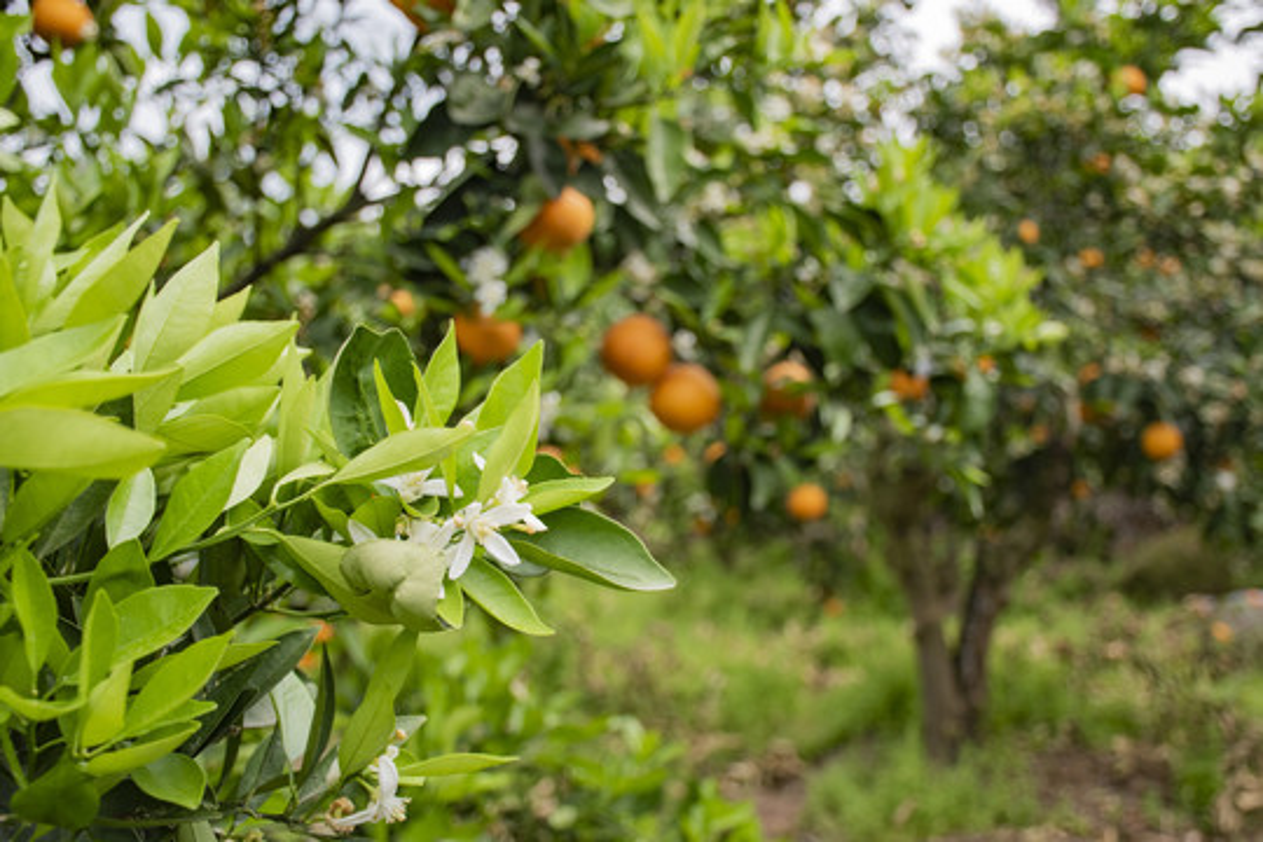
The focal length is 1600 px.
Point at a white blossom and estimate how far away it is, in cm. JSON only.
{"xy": [492, 525], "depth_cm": 70.9}
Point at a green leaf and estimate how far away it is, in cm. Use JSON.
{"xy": [595, 550], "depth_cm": 73.8}
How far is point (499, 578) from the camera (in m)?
0.726
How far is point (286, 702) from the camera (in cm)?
80.2
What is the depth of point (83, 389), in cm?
63.7
